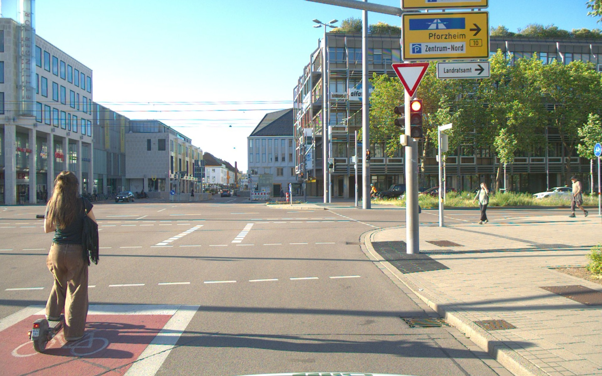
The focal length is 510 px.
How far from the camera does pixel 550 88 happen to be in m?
55.9

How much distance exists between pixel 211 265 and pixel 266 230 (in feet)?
24.8

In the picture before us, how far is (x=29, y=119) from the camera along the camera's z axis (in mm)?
64117

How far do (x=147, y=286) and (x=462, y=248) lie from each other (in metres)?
7.38

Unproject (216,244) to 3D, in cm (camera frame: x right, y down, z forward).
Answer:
(-229, 145, 1297)

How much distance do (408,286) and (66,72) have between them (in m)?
79.4

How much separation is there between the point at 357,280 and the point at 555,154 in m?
71.9

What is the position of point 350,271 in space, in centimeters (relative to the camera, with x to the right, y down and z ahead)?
(78, 147, 895)

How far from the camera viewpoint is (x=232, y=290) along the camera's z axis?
7.51 meters

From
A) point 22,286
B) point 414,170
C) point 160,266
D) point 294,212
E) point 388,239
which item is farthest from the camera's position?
point 414,170

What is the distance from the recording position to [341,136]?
66889 millimetres

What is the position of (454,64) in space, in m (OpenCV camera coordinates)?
(3.24, -2.51, 11.07)

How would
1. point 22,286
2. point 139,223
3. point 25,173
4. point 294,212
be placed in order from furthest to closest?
point 25,173 → point 294,212 → point 139,223 → point 22,286

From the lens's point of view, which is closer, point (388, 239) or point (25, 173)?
point (388, 239)

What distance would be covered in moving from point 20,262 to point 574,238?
511 inches

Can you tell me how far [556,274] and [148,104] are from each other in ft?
97.9

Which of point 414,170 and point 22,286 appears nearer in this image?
point 22,286

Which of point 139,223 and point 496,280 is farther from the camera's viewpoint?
point 139,223

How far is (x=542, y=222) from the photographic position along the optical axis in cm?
1908

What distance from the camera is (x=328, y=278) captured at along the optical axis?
8.34 metres

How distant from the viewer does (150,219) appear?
22560 mm

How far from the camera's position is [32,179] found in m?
65.2

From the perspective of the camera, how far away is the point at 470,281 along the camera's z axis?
782 cm
